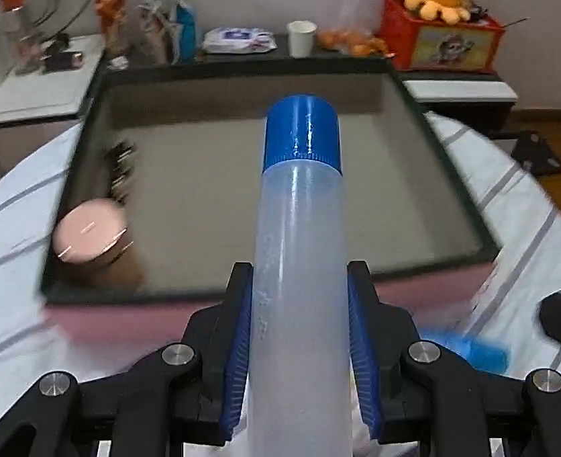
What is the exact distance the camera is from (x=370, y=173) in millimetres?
346

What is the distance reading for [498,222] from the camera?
31.5 centimetres

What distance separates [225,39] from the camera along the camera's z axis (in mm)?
1049

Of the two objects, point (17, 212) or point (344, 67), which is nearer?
point (17, 212)

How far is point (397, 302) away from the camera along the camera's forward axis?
9.87 inches

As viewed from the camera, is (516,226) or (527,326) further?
(516,226)

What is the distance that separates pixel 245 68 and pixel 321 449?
335 millimetres

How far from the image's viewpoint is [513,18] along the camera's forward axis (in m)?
1.159

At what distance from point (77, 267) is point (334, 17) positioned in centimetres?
108.1

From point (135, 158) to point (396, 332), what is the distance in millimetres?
308

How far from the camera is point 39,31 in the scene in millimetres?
972

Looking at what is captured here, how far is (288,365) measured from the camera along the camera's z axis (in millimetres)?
99

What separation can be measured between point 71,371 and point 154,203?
14.5cm

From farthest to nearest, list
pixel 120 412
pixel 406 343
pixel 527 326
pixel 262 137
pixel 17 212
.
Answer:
pixel 262 137
pixel 17 212
pixel 527 326
pixel 406 343
pixel 120 412

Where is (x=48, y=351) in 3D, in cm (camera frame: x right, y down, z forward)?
(-15.2, 8.6, 23.5)

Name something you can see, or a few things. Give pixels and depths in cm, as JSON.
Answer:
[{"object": "blue-capped bottle", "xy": [302, 264], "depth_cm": 10.7}]

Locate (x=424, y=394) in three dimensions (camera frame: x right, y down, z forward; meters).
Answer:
(0.027, 0.033, 0.073)

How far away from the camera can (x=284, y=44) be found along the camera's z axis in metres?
1.084
